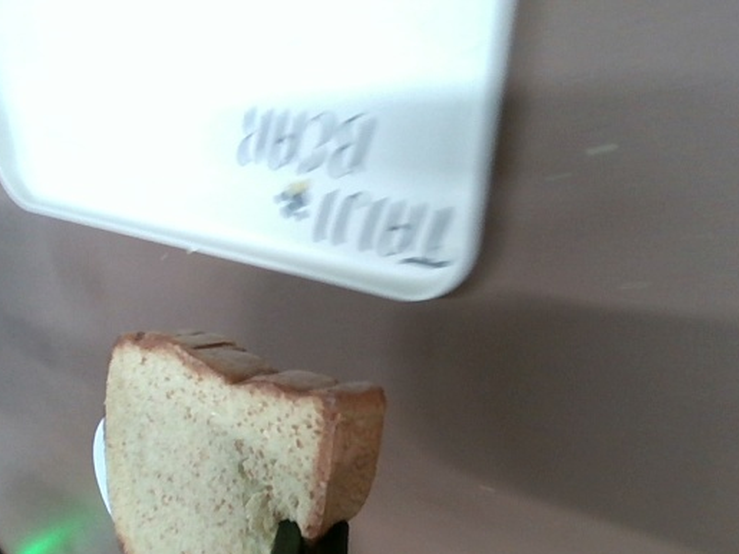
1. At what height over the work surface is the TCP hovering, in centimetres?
15.7
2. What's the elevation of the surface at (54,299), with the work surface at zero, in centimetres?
0.0
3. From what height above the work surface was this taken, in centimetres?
25.7
